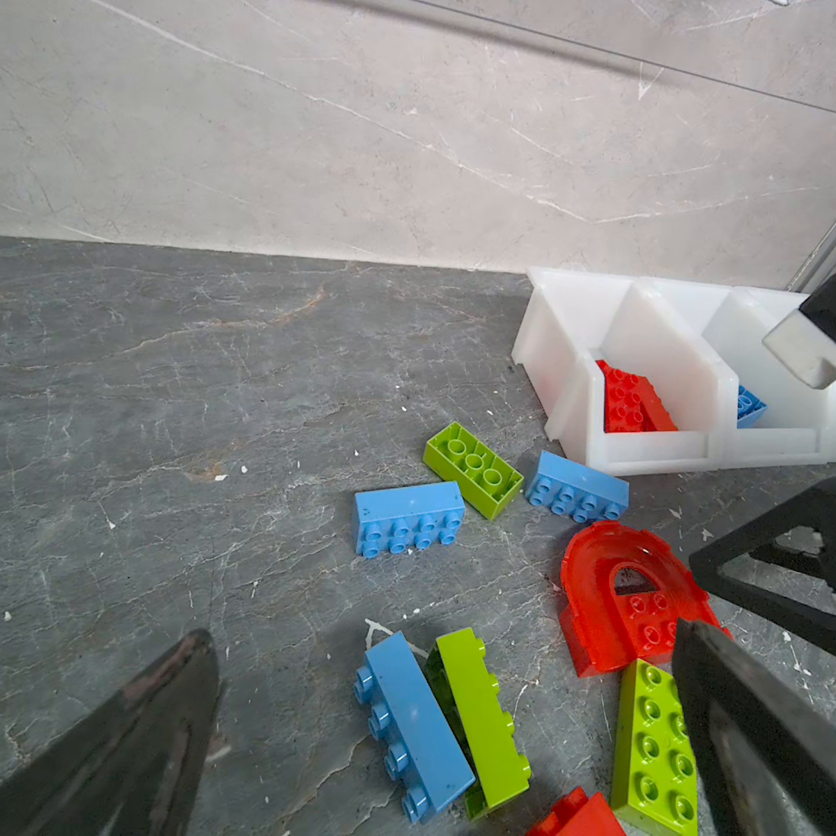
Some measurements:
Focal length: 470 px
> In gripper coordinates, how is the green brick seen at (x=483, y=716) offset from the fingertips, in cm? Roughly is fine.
1 cm to the right, 12 cm down and 6 cm forward
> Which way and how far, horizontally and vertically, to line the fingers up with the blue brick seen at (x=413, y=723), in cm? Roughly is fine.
2 cm to the left and 12 cm down
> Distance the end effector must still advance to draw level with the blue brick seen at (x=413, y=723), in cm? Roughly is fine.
6 cm
